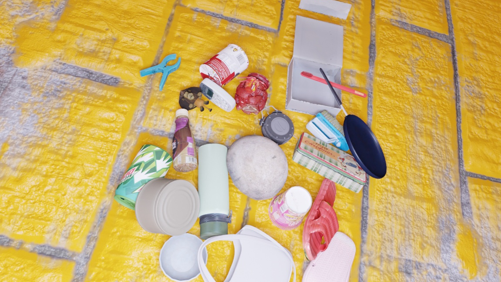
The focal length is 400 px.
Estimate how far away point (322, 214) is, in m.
0.967
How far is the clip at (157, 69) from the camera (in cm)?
113.3
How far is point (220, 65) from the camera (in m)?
1.109
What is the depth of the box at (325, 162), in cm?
109.1
